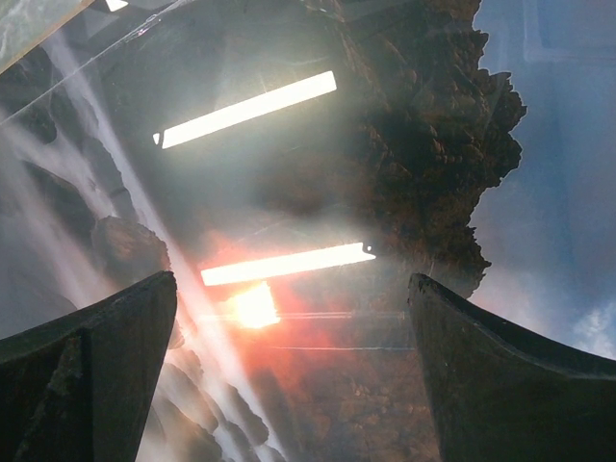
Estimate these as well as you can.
Report the depth value at pixel <557, 376>.
=> 6.1 cm
Checking: how far is pixel <344, 221> from pixel <557, 376>?
=> 11.5 cm
Tell me the distance between the camera and pixel <543, 132>.
=> 14.0 cm
At what distance from the camera does pixel <482, 283> appear?
=> 16.3 cm
Looking at this photo, what's the depth of pixel <404, 38>?
=> 14.3 cm
What margin of depth does pixel <344, 221> have over pixel <116, 313>?
=> 6.8 cm
How far does the camera sit from pixel <77, 377>?
=> 8.6 cm
